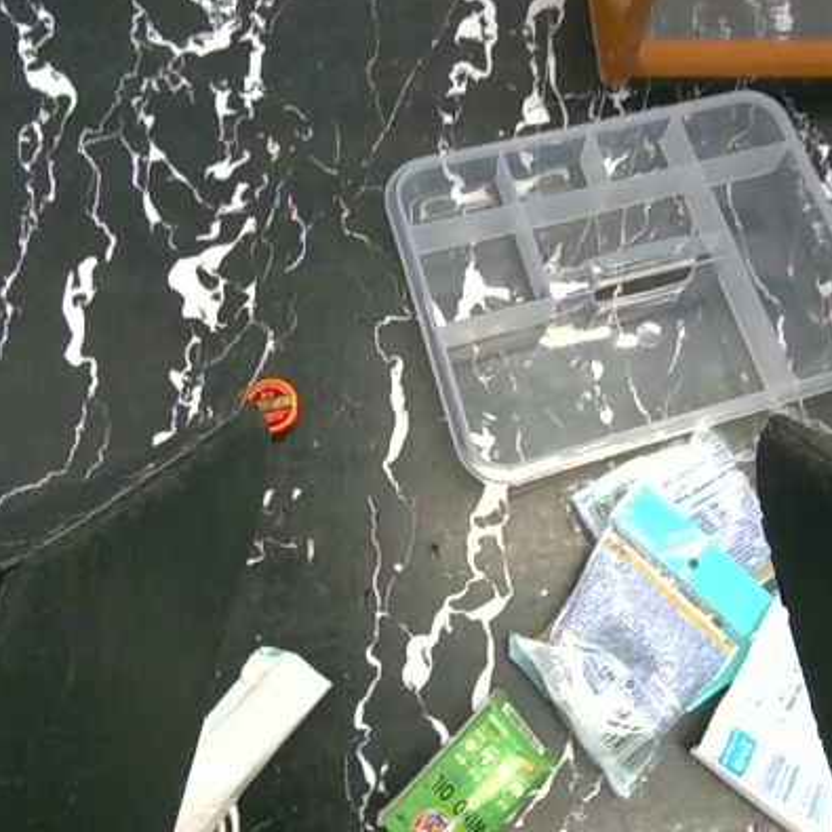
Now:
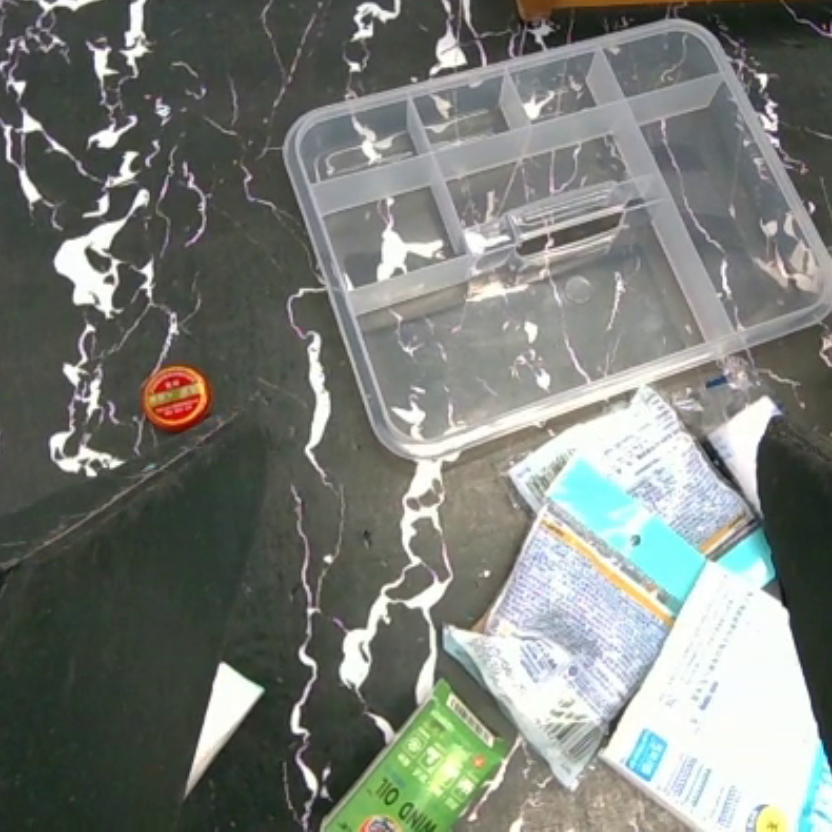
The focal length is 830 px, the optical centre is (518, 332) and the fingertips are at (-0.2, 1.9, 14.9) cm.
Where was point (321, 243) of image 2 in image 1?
[416, 280]
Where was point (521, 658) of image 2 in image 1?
[582, 668]
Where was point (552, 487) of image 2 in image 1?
[616, 510]
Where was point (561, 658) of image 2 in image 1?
[619, 671]
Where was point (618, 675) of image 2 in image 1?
[673, 690]
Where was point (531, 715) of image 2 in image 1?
[590, 723]
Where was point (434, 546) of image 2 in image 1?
[497, 563]
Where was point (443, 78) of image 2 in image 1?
[530, 136]
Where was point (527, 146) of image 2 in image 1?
[604, 201]
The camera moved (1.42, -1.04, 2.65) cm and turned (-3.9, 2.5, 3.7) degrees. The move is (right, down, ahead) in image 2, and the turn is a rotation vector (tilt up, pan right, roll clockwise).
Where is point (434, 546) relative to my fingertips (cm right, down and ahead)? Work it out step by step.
Same point in image 1: (497, 563)
Lens distortion: small
Without the rotation = (497, 563) rotated by (3.9, -2.5, -3.7) degrees = (474, 506)
Parallax in x = 474 - 434 = 40 px
Pixels from centre = 474 - 518 = -44 px
Depth = (focal length × move right - pixels from centre × move ahead) / parallax = (830 × 1.42 - (-44) × 2.65) / 40 = (1178.6 - (-116.6)) / 40 = 1295.2 / 40 = 32.4 cm
Right of the camera = (x - centre x) × depth / focal length = (434 - 518) × 32.4 / 830 = -3.3 cm
Down from the camera = (y - centre y) × depth / focal length = (546 - 332) × 32.4 / 830 = 8.4 cm
From the fingertips = (right, down, depth) - fingertips = (-3.3, 8.4, 32.4) - (-0.2, 1.9, 14.9) = (-3.1, 6.5, 17.5) cm
If I closed now, would that point be between the fingertips? no
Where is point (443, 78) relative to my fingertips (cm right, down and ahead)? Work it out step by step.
Same point in image 1: (530, 136)
Lens distortion: small
Without the rotation = (530, 136) rotated by (3.9, -2.5, -3.7) degrees = (479, 76)
Parallax in x = 479 - 443 = 36 px
Pixels from centre = 479 - 518 = -39 px
Depth = (focal length × move right - pixels from centre × move ahead) / parallax = (830 × 1.42 - (-39) × 2.65) / 36 = (1178.6 - (-103.35)) / 36 = 1281.95 / 36 = 35.6 cm
Right of the camera = (x - centre x) × depth / focal length = (443 - 518) × 35.6 / 830 = -3.2 cm
Down from the camera = (y - centre y) × depth / focal length = (78 - 332) × 35.6 / 830 = -10.9 cm
From the fingertips = (right, down, depth) - fingertips = (-3.2, -10.9, 35.6) - (-0.2, 1.9, 14.9) = (-3.0, -12.8, 20.7) cm
If I closed now, would that point be between the fingertips? no
